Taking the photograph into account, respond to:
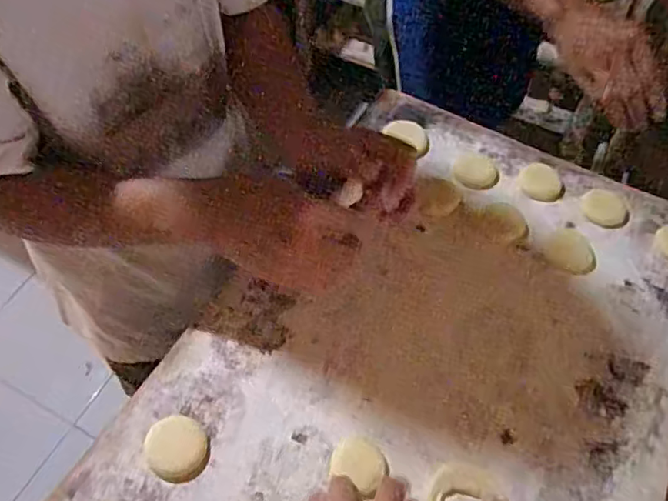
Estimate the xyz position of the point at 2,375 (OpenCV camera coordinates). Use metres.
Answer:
(-0.903, 0.342, 1.567)

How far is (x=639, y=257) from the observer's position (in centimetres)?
61.1

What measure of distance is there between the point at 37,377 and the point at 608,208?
1.465 meters

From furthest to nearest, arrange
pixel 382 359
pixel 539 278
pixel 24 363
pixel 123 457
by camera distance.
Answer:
1. pixel 24 363
2. pixel 539 278
3. pixel 382 359
4. pixel 123 457

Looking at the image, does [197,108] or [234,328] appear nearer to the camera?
[234,328]

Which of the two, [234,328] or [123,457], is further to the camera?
[234,328]

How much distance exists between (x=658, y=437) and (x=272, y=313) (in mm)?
354

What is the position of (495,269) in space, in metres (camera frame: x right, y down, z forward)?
(0.163, 0.020, 0.600)

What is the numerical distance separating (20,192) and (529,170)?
1.722 ft

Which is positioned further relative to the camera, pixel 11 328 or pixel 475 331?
pixel 11 328

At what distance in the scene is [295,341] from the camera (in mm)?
543

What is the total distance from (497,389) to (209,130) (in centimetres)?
39.7

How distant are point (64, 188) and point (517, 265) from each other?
0.452 meters

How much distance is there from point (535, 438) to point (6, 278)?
1.552 meters

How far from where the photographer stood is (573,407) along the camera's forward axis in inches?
20.53

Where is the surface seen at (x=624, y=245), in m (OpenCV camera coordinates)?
(0.301, -0.005, 0.620)

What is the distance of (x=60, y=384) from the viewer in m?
1.527

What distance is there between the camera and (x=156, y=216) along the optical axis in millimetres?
496

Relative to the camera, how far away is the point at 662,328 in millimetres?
569

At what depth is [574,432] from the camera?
50.9 centimetres

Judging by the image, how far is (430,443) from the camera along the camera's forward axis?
498 mm

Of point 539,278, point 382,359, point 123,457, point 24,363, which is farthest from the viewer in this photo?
point 24,363

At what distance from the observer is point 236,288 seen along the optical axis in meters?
0.567
